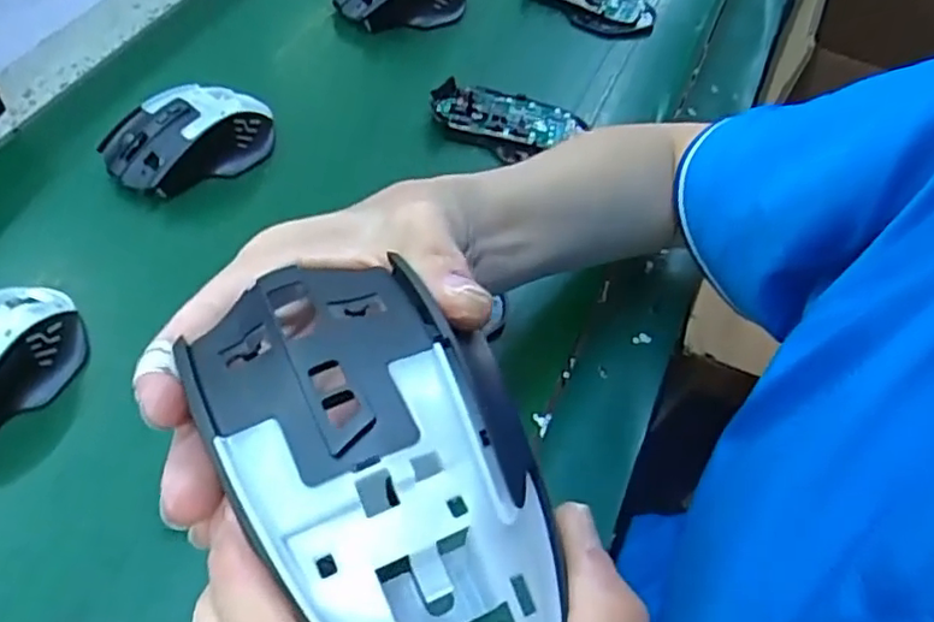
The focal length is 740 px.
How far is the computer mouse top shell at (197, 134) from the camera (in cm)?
48.1
